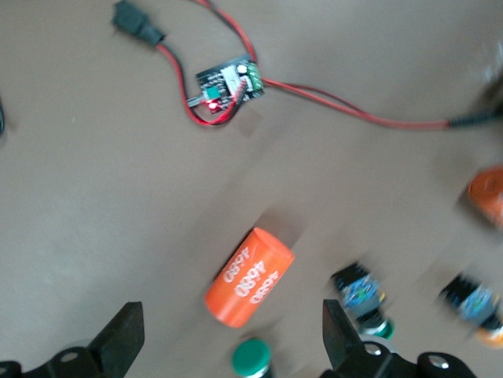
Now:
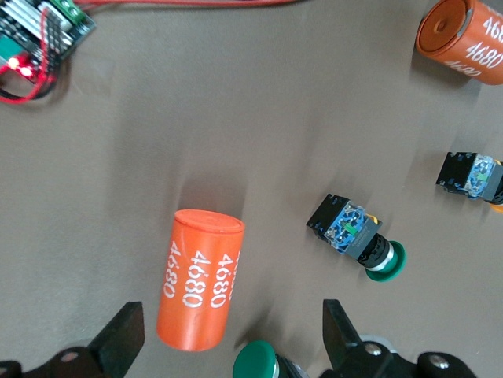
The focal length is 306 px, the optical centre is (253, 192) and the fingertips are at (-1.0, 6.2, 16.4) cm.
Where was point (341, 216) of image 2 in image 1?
[360, 282]
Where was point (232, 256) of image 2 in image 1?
[278, 274]
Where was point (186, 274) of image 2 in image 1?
[246, 272]
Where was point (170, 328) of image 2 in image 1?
[216, 301]
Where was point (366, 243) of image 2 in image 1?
[368, 310]
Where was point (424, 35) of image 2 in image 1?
[476, 183]
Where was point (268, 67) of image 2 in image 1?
[356, 158]
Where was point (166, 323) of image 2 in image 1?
[215, 296]
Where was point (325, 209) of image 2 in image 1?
[350, 272]
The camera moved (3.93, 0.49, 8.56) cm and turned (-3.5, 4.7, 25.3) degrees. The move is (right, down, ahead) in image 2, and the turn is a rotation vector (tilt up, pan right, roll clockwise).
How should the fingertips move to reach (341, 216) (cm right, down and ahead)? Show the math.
In image 1: (360, 282)
Lens distortion: small, but the parallax is too slight for a reliable depth
Depth ≈ 22.5 cm
Right of the camera = (x - centre x) * depth / focal length = (341 - 253) * 22.5 / 306 = 6.5 cm
Down from the camera = (y - centre y) * depth / focal length = (216 - 192) * 22.5 / 306 = 1.8 cm
Offset = (right, down, depth) - fingertips = (6.5, 1.8, 22.5) - (-1.0, 6.2, 16.4) = (7.5, -4.4, 6.1) cm
Between the fingers? no
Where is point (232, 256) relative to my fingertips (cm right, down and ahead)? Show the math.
In image 1: (278, 274)
Lens distortion: small
Without the rotation = (278, 274) rotated by (3.5, -4.7, -25.3) degrees = (281, 242)
Shift in x = 281 - 232 = 49 px
Pixels from centre = 281 - 253 = 28 px
Depth = (focal length * move right - pixels from centre * move ahead) / shift = (306 * 3.93 - 28 * 8.56) / 49 = (1202.58 - 239.68) / 49 = 962.9 / 49 = 19.7 cm
Right of the camera = (x - centre x) * depth / focal length = (232 - 253) * 19.7 / 306 = -1.4 cm
Down from the camera = (y - centre y) * depth / focal length = (256 - 192) * 19.7 / 306 = 4.1 cm
Offset = (right, down, depth) - fingertips = (-1.4, 4.1, 19.7) - (-1.0, 6.2, 16.4) = (-0.4, -2.1, 3.3) cm
Between the fingers? no
